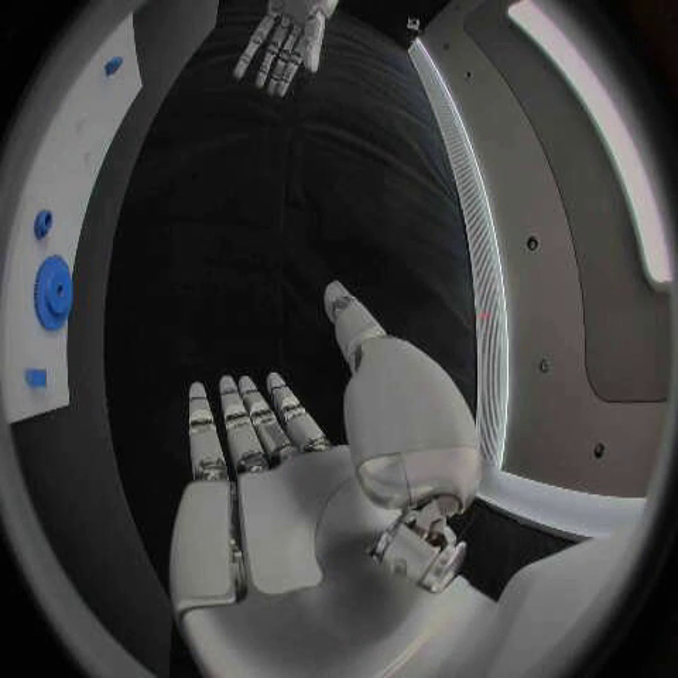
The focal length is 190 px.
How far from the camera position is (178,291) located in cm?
45.9

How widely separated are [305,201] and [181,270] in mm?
463

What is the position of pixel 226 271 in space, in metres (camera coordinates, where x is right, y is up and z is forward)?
(-0.331, 0.165, 0.520)

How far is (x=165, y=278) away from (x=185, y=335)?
16.6 cm

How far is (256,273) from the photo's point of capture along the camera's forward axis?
0.56 meters

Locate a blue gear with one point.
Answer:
(52, 293)

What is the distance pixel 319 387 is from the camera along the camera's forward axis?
23.88 inches

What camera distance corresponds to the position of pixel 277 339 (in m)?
0.57

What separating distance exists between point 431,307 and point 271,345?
2.303ft

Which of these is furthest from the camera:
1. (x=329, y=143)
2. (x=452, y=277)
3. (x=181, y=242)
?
(x=452, y=277)

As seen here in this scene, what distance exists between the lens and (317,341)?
0.62 m

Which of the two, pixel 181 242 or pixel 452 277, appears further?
pixel 452 277

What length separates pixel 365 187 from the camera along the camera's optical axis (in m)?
0.71

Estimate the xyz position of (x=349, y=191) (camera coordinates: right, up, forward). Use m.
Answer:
(0.065, 0.479, 0.685)

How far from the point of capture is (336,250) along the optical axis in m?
0.66

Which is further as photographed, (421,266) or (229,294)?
(421,266)

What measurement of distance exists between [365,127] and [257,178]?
620 millimetres

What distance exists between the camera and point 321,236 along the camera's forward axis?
2.087 ft
